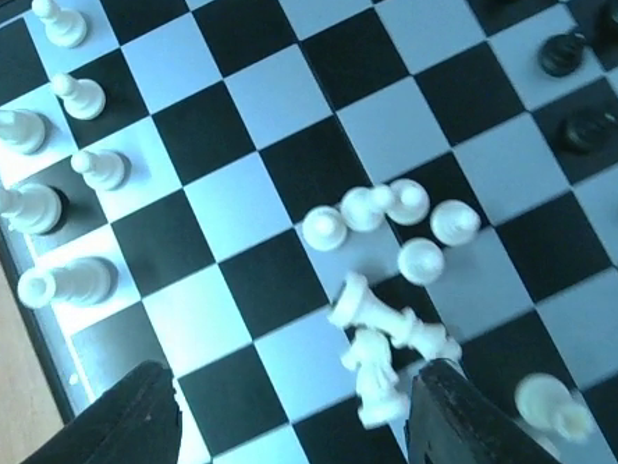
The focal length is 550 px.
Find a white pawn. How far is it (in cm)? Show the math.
Pixel: (64, 22)
Edges: (33, 12), (84, 37)
Size in pixels = √((84 − 33)² + (37 − 12)²) = 57 px
True size ≈ 2.1 cm
Distance = focal length × true size ÷ size in pixels = 550 × 2.1 ÷ 57 = 20.3 cm
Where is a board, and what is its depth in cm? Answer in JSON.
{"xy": [299, 43], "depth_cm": 21.0}
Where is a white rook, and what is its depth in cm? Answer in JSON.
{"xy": [80, 283], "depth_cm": 19.1}
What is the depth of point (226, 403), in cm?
19.7
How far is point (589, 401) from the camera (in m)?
0.19
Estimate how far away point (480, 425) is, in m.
0.07
